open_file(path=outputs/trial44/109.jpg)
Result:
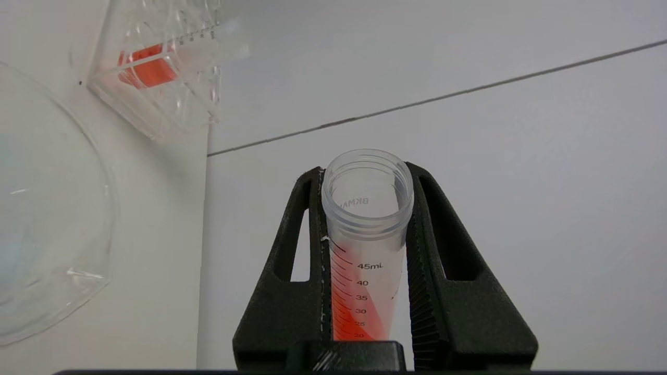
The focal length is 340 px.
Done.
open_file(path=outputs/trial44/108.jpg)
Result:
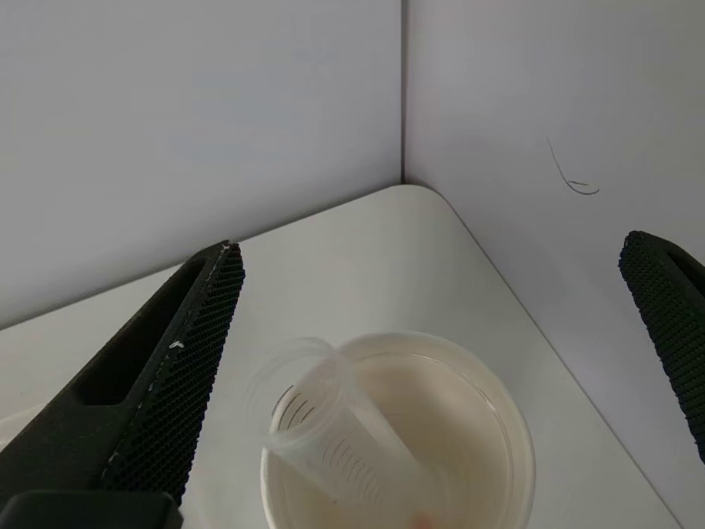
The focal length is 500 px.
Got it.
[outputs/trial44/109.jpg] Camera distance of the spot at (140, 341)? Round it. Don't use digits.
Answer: twenty-six centimetres
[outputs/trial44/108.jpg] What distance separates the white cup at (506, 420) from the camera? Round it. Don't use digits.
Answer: fifteen centimetres
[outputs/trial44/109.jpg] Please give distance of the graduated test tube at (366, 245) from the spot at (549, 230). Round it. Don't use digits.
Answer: twenty-eight centimetres
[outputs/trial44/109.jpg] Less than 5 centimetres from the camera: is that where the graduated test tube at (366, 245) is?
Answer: no
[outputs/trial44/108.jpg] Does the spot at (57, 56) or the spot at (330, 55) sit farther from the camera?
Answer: the spot at (330, 55)
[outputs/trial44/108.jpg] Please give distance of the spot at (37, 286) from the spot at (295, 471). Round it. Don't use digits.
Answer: twenty-one centimetres
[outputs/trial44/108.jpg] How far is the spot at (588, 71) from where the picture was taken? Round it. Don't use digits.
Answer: fifteen centimetres
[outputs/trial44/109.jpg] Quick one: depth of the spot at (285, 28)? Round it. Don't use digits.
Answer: fifty centimetres
